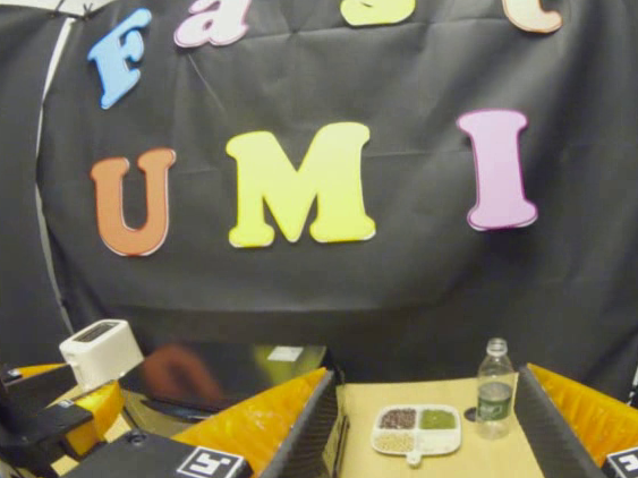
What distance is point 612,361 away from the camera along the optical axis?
658mm

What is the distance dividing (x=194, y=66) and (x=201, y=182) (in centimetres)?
35.5

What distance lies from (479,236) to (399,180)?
0.715 feet

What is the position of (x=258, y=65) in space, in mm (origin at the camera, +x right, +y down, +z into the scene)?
(-174, -468, 789)

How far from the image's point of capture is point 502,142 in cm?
67.1

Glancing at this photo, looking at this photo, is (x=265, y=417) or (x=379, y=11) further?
(x=379, y=11)

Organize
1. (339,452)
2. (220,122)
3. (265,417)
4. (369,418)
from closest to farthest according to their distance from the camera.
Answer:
(265,417) → (339,452) → (369,418) → (220,122)

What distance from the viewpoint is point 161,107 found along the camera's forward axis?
32.55 inches

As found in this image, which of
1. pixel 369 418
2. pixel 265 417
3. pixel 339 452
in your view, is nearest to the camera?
pixel 265 417

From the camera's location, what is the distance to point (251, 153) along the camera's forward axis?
0.816 meters

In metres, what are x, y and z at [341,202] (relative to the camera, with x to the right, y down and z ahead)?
(0.048, -0.089, 0.783)

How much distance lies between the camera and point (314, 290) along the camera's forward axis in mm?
810

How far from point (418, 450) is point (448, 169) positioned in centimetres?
62.4

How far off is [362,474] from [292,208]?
0.613 m

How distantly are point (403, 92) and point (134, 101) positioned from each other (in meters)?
0.713

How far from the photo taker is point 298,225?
2.654ft

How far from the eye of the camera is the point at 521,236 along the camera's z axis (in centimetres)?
69.0

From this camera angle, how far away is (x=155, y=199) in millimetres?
844

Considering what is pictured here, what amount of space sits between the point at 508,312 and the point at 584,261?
8.84 inches

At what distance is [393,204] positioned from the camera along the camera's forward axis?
0.754 metres

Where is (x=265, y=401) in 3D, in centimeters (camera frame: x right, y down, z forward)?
(-2.4, 6.9, 12.7)

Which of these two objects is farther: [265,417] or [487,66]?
[487,66]

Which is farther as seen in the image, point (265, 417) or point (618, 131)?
point (618, 131)
